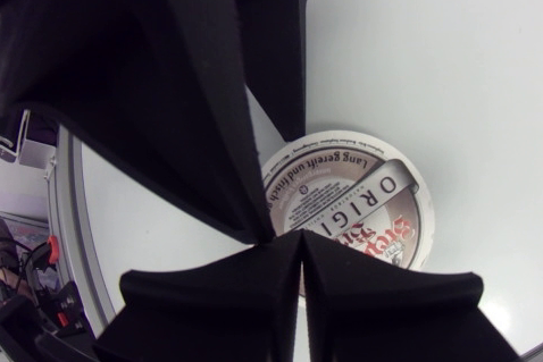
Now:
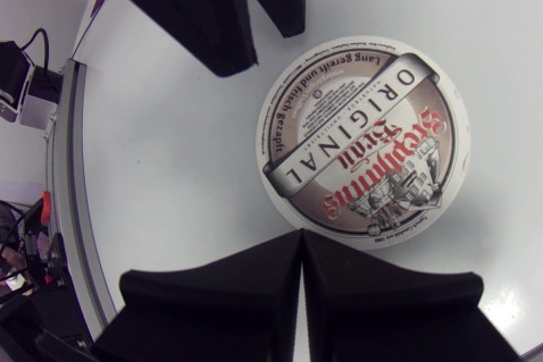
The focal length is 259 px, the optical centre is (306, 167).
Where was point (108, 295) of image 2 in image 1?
hidden
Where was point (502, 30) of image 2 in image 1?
[491, 131]
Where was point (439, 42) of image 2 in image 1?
[424, 147]
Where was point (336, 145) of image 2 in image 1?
hidden
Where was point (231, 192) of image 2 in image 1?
hidden
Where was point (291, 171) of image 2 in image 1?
hidden
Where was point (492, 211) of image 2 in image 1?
hidden
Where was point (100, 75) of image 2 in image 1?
hidden
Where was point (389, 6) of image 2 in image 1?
[382, 98]
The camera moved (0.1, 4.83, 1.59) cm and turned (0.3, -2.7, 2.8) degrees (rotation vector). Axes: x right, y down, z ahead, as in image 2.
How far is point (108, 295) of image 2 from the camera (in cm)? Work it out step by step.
In image 1: hidden, so can't triangulate
Estimated depth: about 17.4 cm
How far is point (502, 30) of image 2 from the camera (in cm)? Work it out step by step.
In image 1: (491, 131)
Lens distortion: too large to triangulate
Estimated depth: about 9.2 cm
